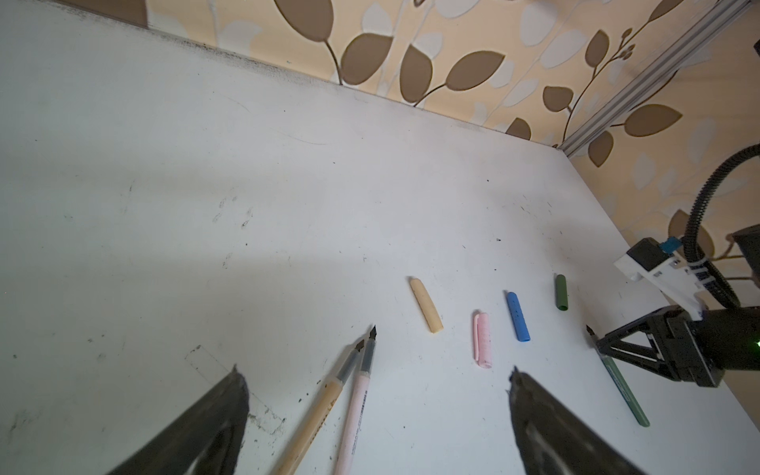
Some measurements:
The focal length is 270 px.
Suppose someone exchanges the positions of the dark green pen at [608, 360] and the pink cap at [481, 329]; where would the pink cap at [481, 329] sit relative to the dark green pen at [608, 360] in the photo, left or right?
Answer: right
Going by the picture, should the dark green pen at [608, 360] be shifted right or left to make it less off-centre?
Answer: left
